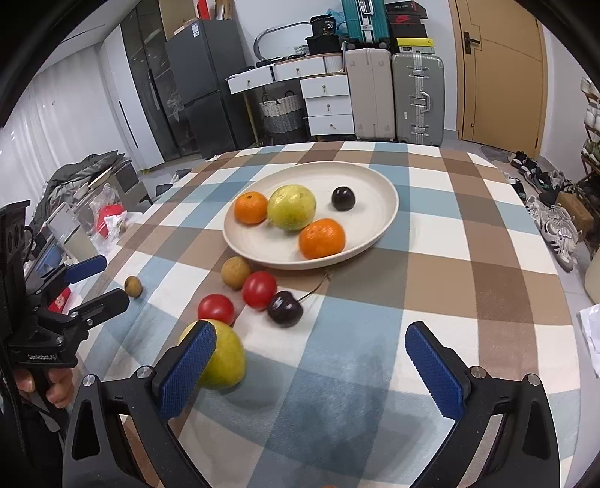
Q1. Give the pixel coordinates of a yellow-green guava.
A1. (225, 360)

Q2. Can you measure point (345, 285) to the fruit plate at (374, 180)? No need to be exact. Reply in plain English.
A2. The actual distance between point (345, 285) and the fruit plate at (374, 180) is close to 164 millimeters.

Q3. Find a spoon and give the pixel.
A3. There isn't a spoon in this view.

